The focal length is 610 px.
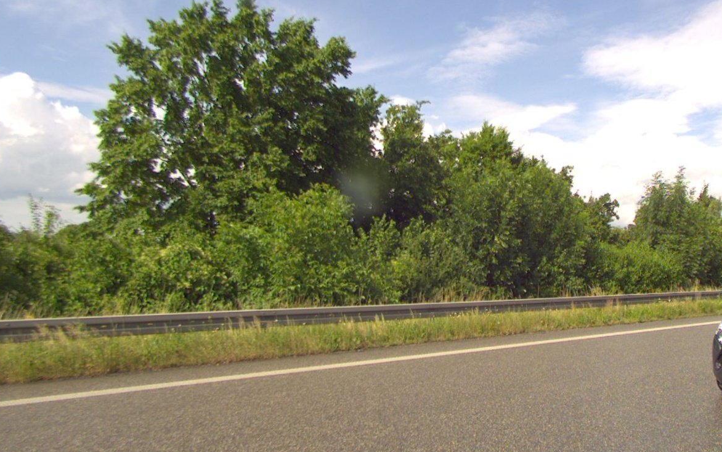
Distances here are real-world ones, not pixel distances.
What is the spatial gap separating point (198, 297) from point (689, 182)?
23.4 m

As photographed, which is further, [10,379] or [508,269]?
[508,269]

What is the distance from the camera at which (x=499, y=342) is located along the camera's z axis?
1182 centimetres

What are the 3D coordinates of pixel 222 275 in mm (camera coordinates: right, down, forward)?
(-3132, 1097, 14367)

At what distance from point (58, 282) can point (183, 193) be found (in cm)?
745

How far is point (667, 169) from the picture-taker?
2655cm

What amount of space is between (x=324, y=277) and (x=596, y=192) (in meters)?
28.6

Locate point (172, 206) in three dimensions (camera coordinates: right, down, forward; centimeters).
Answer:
(-662, -63, 2265)

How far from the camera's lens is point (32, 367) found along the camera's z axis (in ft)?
27.8

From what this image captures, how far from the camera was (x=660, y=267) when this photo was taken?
23.0 metres

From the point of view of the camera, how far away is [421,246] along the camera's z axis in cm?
1816

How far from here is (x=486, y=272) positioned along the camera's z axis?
18.7 metres

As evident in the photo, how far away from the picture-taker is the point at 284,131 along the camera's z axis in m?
20.5

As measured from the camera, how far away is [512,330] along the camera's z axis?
45.2 feet

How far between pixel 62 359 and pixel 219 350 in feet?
7.11

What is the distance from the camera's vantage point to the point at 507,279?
19.0m

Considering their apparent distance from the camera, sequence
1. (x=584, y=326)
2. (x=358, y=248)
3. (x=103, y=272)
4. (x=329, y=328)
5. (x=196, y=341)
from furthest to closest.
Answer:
1. (x=358, y=248)
2. (x=584, y=326)
3. (x=103, y=272)
4. (x=329, y=328)
5. (x=196, y=341)

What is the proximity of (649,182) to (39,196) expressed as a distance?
77.6 ft

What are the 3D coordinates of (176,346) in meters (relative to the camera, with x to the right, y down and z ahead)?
(-2.83, 1.80, 9.74)

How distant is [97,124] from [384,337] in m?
13.2

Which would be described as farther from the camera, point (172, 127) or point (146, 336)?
point (172, 127)

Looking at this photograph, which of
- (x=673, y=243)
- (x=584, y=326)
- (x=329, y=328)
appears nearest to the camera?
(x=329, y=328)

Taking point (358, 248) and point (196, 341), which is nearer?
point (196, 341)
